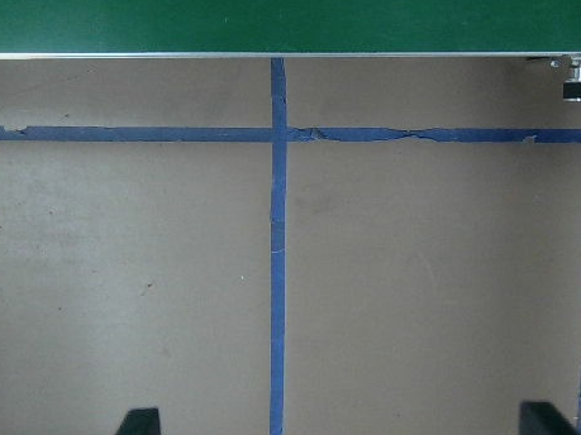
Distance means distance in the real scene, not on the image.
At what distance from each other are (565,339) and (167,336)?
298 millimetres

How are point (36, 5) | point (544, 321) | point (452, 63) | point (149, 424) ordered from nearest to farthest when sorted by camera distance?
point (149, 424) < point (36, 5) < point (452, 63) < point (544, 321)

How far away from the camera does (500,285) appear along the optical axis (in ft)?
1.42

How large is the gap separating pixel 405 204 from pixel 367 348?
11.2 cm

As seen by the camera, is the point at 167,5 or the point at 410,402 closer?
the point at 167,5

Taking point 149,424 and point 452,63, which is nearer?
point 149,424

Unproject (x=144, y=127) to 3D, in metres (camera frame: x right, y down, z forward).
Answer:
(-0.101, -0.063, 0.405)

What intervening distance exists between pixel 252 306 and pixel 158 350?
0.08 meters

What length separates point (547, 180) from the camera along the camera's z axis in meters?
0.42

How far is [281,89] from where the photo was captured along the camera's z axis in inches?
15.83

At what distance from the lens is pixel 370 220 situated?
0.42 metres

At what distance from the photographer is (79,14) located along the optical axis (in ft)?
1.06

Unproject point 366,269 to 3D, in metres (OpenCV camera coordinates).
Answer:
(0.056, 0.038, 0.428)

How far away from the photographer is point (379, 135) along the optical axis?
0.41 meters

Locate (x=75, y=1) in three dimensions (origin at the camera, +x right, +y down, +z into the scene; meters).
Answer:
(-0.119, -0.120, 0.322)

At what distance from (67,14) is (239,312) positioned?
231 mm

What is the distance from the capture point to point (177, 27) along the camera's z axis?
1.066ft

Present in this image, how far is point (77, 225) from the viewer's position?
418mm

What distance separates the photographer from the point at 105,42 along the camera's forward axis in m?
0.33

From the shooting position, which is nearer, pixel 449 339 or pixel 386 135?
pixel 386 135

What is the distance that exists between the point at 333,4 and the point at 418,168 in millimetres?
141

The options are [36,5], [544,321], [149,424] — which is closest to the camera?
[149,424]

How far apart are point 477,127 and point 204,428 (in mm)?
302
